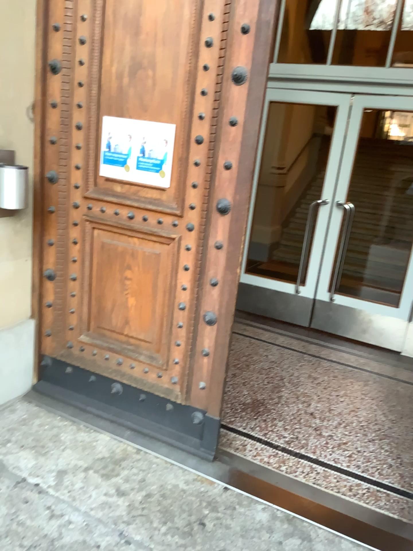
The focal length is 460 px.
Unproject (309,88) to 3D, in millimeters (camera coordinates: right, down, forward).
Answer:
(925, -1611, 4078)

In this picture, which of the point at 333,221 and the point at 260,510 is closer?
the point at 260,510

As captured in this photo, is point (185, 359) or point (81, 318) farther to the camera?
point (81, 318)

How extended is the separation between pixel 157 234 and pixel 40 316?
3.07ft

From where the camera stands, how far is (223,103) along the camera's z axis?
2.06 metres

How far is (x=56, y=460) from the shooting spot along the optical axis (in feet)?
7.56

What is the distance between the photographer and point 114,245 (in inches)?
99.1

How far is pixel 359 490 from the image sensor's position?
7.63 ft

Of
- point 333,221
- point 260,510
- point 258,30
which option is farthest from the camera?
point 333,221

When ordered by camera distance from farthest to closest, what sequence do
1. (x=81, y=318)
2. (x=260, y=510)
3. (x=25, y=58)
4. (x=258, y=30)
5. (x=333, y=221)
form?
(x=333, y=221) > (x=81, y=318) > (x=25, y=58) > (x=260, y=510) > (x=258, y=30)

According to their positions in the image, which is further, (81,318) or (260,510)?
(81,318)

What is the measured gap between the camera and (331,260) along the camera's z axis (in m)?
4.29

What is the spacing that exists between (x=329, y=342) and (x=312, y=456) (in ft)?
5.91

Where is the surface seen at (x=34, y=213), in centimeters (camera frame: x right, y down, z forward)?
(-96, -32, 258)

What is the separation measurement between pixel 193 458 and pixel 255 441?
1.42 ft

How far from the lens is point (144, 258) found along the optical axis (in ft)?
8.02

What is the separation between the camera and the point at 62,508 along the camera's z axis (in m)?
2.01

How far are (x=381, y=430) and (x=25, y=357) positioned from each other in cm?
226

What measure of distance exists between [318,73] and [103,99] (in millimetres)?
2406

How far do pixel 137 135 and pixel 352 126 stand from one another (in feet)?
7.93

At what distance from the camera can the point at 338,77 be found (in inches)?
156

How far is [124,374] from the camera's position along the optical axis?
8.53 feet

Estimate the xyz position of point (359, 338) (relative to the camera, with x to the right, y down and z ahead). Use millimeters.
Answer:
(1450, 646, 4332)
